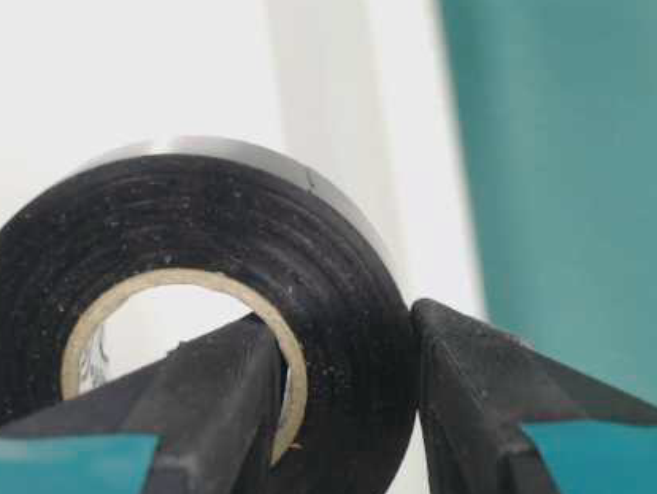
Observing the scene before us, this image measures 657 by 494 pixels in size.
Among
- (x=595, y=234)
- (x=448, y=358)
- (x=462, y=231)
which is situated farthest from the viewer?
(x=595, y=234)

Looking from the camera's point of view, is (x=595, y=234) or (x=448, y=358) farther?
(x=595, y=234)

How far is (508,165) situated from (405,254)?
0.049 m

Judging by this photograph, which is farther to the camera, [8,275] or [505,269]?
[505,269]

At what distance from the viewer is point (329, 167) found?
234 mm

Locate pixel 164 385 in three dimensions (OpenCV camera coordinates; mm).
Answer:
(-19, 16, 113)

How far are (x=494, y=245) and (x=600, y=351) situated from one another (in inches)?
1.31

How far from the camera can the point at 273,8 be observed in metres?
0.239

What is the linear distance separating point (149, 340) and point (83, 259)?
94 mm

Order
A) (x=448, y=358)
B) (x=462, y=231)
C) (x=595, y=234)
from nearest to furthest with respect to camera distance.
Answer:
(x=448, y=358), (x=462, y=231), (x=595, y=234)

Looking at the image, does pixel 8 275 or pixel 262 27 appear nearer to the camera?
pixel 8 275

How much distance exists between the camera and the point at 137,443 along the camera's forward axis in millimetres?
89

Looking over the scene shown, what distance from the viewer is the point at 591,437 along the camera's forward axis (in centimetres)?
8.9

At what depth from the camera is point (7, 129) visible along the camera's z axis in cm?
24.4

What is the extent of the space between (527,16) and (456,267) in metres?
0.074

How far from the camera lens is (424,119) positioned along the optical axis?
0.195 m

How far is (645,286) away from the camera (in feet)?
0.735

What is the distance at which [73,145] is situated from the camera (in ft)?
0.794

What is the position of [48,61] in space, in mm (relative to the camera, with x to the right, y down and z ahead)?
(-68, -45, 245)

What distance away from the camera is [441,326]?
0.132 m

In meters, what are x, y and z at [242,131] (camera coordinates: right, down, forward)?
(-0.020, -0.027, 0.239)
